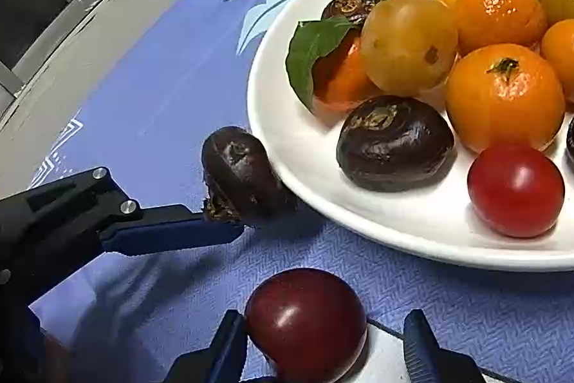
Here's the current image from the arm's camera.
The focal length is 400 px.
**Question:** Check whether the dark red tomato at (308, 329) measures more than 2 centimetres from side to side. (yes/no)
**Answer:** Yes.

